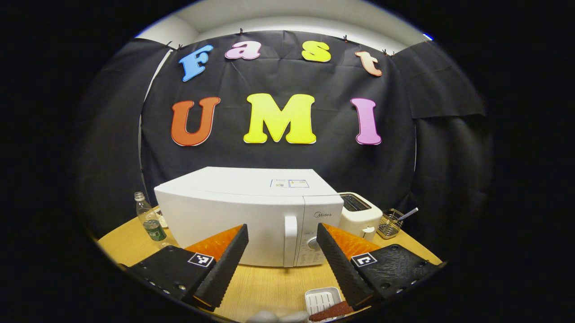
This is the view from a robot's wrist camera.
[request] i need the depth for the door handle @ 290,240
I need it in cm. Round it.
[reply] 21
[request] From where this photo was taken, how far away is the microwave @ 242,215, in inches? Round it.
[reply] 9
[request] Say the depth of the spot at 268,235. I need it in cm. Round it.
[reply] 23
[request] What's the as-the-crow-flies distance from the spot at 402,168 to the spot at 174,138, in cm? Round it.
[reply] 132
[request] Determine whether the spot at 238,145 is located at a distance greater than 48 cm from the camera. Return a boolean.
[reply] true
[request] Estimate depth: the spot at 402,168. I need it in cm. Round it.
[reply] 66
